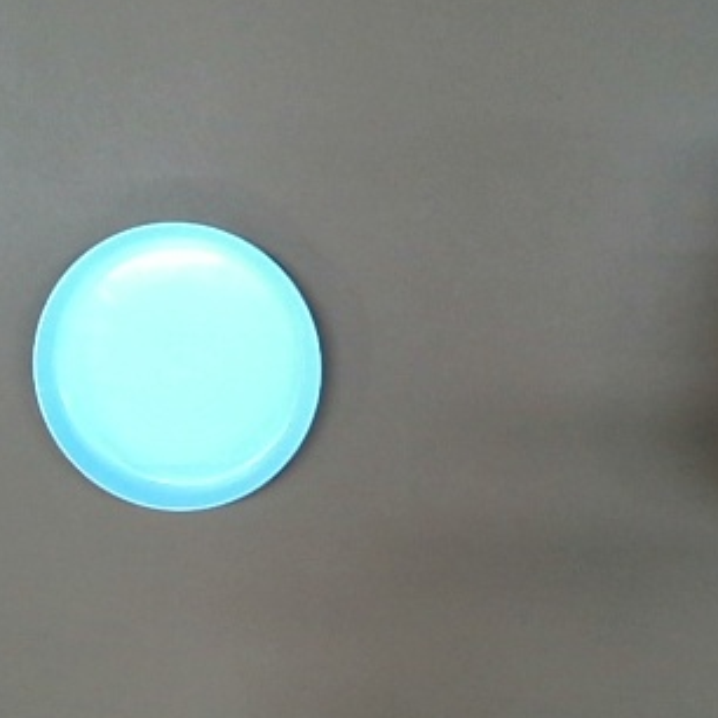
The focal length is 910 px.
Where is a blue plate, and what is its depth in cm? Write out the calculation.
Position in the image: (174, 350)
Edge pixels: (34, 367), (320, 367)
Apparent span = 320 − 34 = 286 px
True span ≈ 18.6 cm
Distance from the camera = focal length × true span ÷ apparent span = 910 × 18.6 ÷ 286 = 59.2 cm
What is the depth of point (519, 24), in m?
0.56
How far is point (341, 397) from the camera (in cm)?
60.2
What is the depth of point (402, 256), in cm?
58.7
